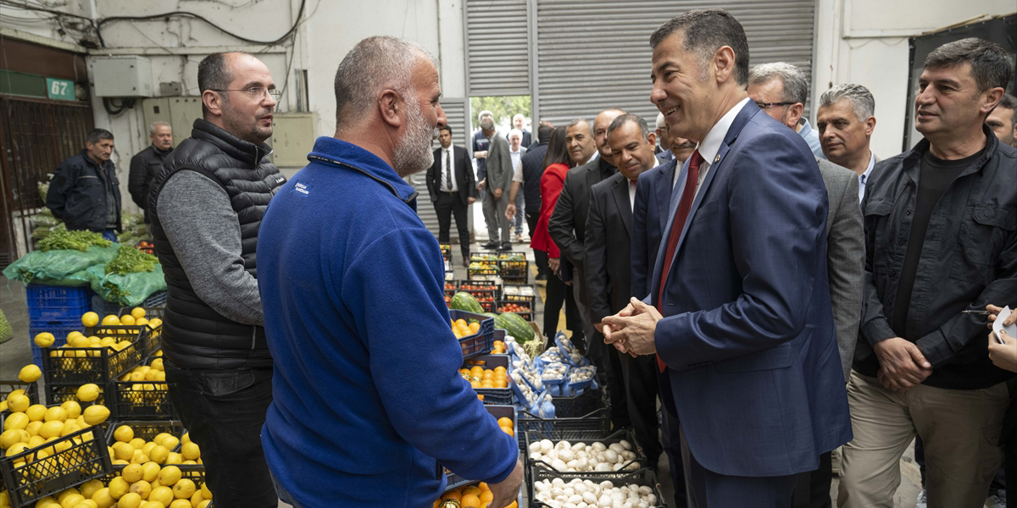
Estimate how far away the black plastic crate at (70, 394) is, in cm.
332.6
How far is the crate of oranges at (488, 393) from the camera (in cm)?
360.2
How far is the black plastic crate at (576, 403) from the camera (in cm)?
424.6
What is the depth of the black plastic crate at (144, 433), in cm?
313.5
